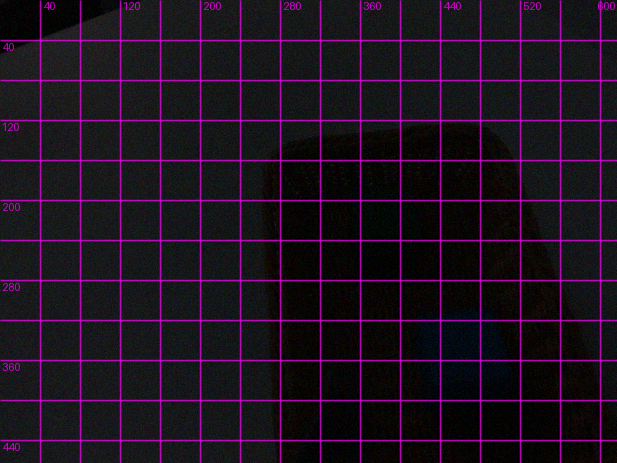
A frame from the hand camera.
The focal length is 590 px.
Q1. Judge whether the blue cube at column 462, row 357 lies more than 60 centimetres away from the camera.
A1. no

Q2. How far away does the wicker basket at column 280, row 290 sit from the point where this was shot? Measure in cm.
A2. 40.5 centimetres

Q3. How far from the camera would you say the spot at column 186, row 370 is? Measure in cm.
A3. 44.3 centimetres

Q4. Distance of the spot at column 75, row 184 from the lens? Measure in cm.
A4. 55.1 centimetres

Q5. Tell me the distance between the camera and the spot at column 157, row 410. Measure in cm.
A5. 42.8 centimetres

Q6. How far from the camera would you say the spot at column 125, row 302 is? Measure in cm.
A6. 47.9 centimetres

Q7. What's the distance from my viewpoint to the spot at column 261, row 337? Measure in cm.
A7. 45.4 centimetres

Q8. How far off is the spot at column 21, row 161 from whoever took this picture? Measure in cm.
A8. 57.0 centimetres

